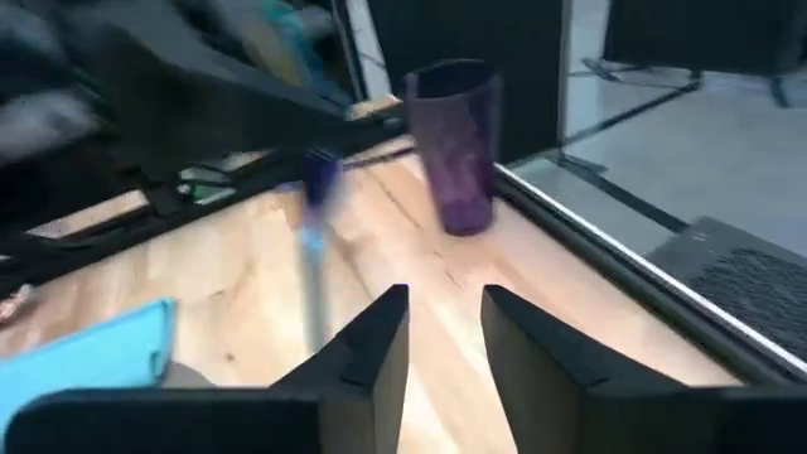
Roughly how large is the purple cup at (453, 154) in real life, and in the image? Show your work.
Actual size ~ 16.9 cm
Opposite edges: (453, 61), (453, 233)
Apparent size = 233 - 61 = 172 px
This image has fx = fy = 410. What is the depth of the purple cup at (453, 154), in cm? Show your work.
Distance from the camera = focal length * actual size / apparent size = 410 * 16.9 / 172 = 40.3 cm
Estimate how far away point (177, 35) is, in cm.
12.9
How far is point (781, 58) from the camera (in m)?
2.036
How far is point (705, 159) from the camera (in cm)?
178.5
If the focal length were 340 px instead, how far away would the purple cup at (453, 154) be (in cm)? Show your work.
Distance from the camera = focal length * actual size / apparent size = 340 * 16.9 / 172 = 33.4 cm
